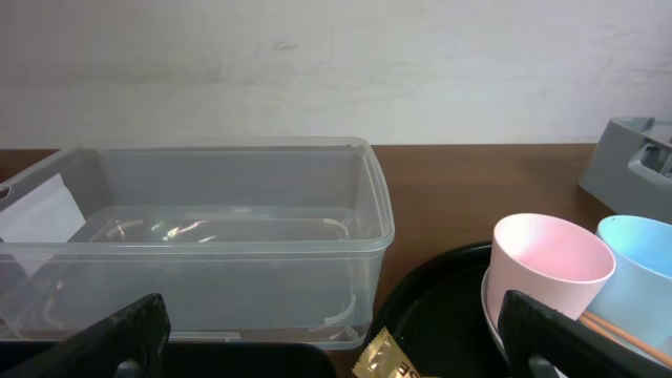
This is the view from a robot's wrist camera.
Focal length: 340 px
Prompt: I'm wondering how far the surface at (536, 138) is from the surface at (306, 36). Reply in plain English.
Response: 0.466 m or so.

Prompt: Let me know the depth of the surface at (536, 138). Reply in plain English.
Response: It's roughly 0.647 m from the lens.

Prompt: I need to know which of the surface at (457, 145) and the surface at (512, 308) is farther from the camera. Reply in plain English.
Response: The surface at (457, 145).

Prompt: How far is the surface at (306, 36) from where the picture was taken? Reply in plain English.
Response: 0.536 m.

